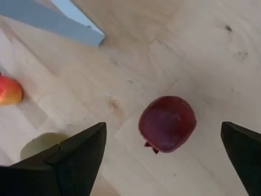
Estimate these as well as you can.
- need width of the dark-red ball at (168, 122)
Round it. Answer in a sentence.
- The real width of the dark-red ball at (168, 122) is roughly 4 cm.
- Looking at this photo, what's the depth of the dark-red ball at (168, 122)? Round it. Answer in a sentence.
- Looking through the camera, the dark-red ball at (168, 122) is about 13 cm away.
